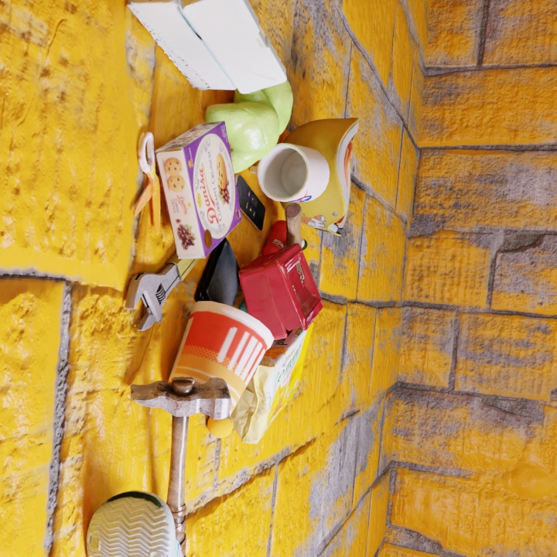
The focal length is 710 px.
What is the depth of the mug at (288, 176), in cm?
116.4
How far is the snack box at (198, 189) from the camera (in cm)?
92.9
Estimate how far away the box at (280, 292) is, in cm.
115.2
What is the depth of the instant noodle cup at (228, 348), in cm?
96.9
